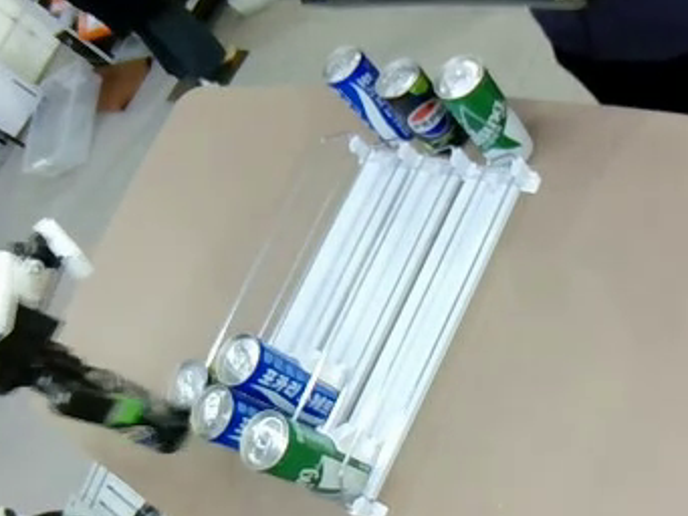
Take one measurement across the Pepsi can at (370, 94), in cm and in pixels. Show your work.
True size ≈ 13.1 cm
Endpoints: (331, 53), (411, 136)
Size in pixels = √((411 - 331)² + (136 - 53)²) = 115 px
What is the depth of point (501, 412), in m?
0.657
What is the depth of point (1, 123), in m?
3.387
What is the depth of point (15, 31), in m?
3.726
